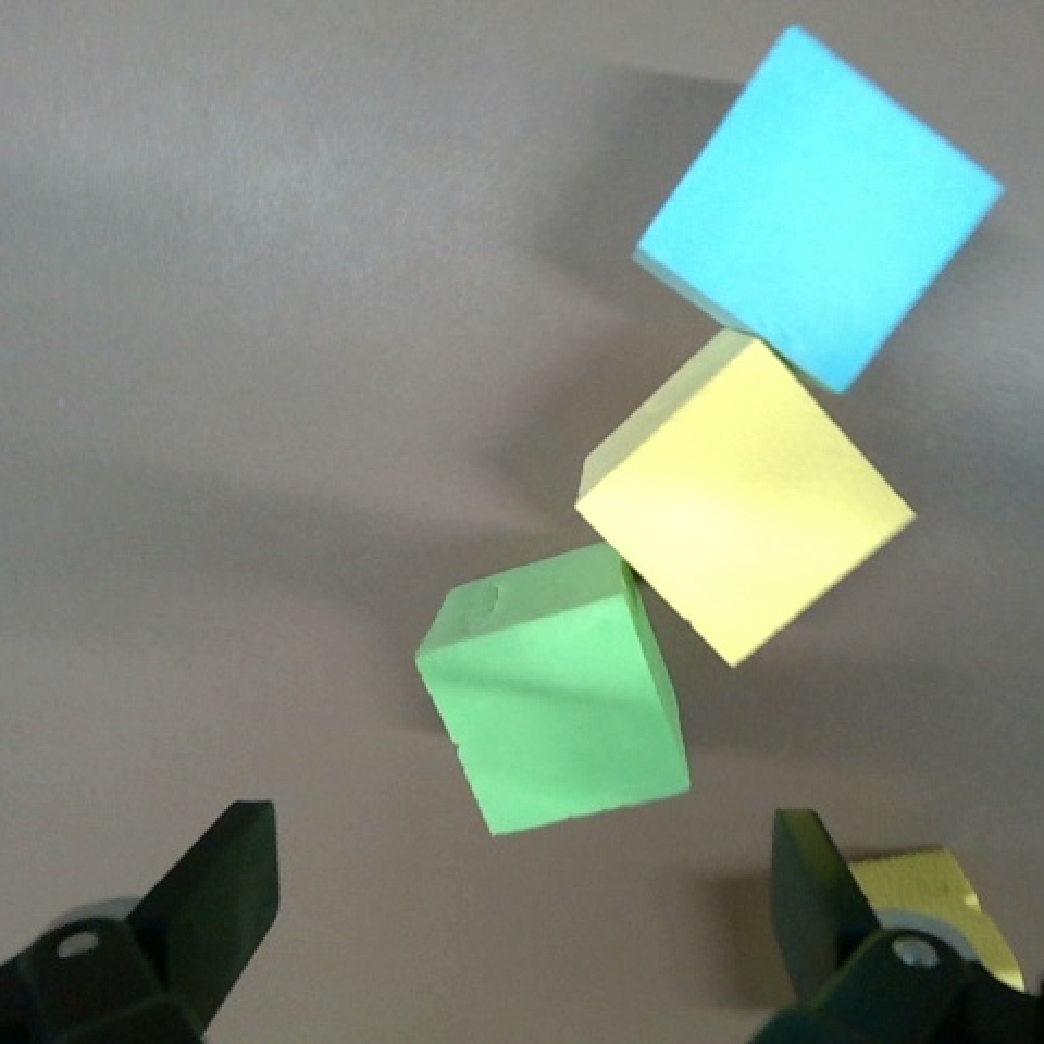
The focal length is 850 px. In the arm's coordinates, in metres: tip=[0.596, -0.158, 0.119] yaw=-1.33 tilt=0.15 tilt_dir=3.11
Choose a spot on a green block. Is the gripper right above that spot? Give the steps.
Green block: at (553, 688)
Going straight down, the gripper lands at: (550, 705)
Offset right in the image ≈ 0.001 m
Offset up in the image ≈ 0.005 m
Image right, in the arm's axes = (cos(yaw), sin(yaw)) = (cos(-1.33), sin(-1.33)) = (0.238, -0.971)
Image up, in the arm's axes = (-sin(yaw), cos(yaw)) = (0.971, 0.238)
Move = offset right × image right + offset up × image up = 0.001 × (0.238, -0.971) + 0.005 × (0.971, 0.238) = (0.005, 0.000) m
Target = tip + move = (0.596, -0.158) + (0.005, 0.000) = (0.601, -0.158) m
Length of the move = √(0.005² + 0.000²) = 0.005 m
Lined up (within 0.02 m)? 0.005 < 0.02, so yes
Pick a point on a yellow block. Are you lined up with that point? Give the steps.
Yellow block: at (747, 494)
Going straight down, the gripper lands at: (550, 705)
Offset right in the image ≈ 0.050 m
Offset up in the image ≈ 0.058 m
Image right, in the arm's axes = (cos(yaw), sin(yaw)) = (cos(-1.33), sin(-1.33)) = (0.238, -0.971)
Image up, in the arm's axes = (-sin(yaw), cos(yaw)) = (0.971, 0.238)
Move = offset right × image right + offset up × image up = 0.050 × (0.238, -0.971) + 0.058 × (0.971, 0.238) = (0.068, -0.035) m
Target = tip + move = (0.596, -0.158) + (0.068, -0.035) = (0.664, -0.193) m
Length of the move = √(0.068² + (-0.035)²) = 0.076 m
Lined up (within 0.02 m)? 0.076 ≥ 0.02, so no
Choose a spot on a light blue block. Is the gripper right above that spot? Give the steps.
Light blue block: at (821, 201)
Going straight down, the gripper lands at: (550, 705)
Offset right in the image ≈ 0.066 m
Offset up in the image ≈ 0.126 m
Image right, in the arm's axes = (cos(yaw), sin(yaw)) = (cos(-1.33), sin(-1.33)) = (0.238, -0.971)
Image up, in the arm's axes = (-sin(yaw), cos(yaw)) = (0.971, 0.238)
Move = offset right × image right + offset up × image up = 0.066 × (0.238, -0.971) + 0.126 × (0.971, 0.238) = (0.138, -0.034) m
Target = tip + move = (0.596, -0.158) + (0.138, -0.034) = (0.734, -0.192) m
Length of the move = √(0.138² + (-0.034)²) = 0.142 m
Lined up (within 0.02 m)? 0.142 ≥ 0.02, so no
